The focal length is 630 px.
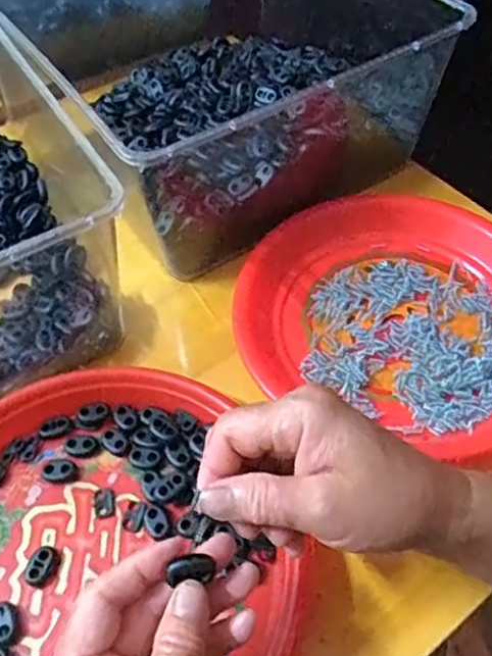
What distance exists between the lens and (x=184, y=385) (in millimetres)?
420

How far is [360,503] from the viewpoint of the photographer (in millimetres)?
264

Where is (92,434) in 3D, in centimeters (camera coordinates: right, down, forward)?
(-10.0, 6.9, 42.3)

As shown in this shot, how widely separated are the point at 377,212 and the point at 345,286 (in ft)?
0.249

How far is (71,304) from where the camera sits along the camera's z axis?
1.522 ft

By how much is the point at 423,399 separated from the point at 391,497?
0.170m

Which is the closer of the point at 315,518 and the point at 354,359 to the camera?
the point at 315,518

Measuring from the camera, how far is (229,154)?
467mm

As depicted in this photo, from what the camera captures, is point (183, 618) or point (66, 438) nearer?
point (183, 618)

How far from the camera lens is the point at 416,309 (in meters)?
0.471

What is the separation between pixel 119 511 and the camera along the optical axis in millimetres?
394

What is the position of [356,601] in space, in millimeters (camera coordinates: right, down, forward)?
(62, 151, 360)

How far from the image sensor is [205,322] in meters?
0.484

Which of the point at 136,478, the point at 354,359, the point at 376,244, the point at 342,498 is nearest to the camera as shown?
the point at 342,498

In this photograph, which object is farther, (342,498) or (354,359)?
(354,359)

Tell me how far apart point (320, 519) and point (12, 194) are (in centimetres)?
40.5

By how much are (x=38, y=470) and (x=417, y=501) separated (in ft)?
0.825

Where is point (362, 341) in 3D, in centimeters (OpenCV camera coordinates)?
(8.5, 0.9, 45.8)

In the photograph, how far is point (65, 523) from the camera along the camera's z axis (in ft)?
1.291

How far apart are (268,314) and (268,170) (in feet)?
0.351

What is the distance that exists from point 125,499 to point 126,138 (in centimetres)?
28.3

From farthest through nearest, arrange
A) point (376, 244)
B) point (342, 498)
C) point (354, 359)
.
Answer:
point (376, 244) → point (354, 359) → point (342, 498)

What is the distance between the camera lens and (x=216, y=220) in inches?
18.61
